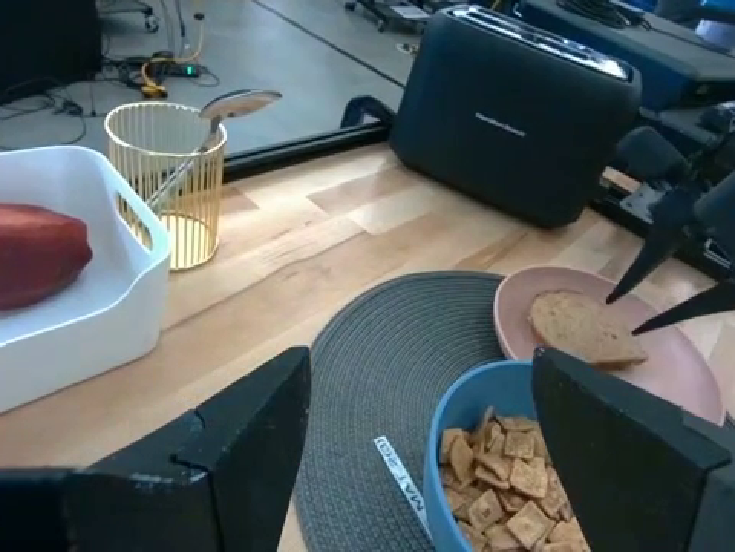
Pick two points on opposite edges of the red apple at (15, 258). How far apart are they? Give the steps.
Physical size ≈ 6.3 cm
Edge pixels: (15, 204), (15, 307)
Size in the image = 307 − 204 = 103 px
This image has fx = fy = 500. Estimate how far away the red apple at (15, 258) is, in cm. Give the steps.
Depth = focal length × physical size ÷ size in the image = 500 × 6.3 ÷ 103 = 30.6 cm
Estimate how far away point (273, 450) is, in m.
0.08
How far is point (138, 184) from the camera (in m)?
0.33
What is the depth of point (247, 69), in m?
2.86
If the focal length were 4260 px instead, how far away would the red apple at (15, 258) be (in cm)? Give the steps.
Depth = focal length × physical size ÷ size in the image = 4260 × 6.3 ÷ 103 = 260.6 cm
